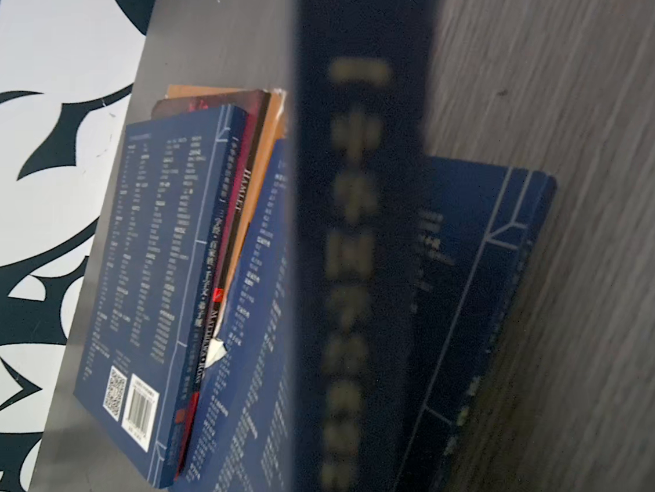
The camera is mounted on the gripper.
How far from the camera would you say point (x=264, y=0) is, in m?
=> 0.259
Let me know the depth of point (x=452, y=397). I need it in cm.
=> 11.4
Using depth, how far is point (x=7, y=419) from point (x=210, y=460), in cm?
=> 48.6
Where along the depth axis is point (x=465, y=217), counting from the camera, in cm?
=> 12.3
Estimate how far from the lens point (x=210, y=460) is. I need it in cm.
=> 18.2
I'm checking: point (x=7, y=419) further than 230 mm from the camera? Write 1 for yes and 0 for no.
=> 1
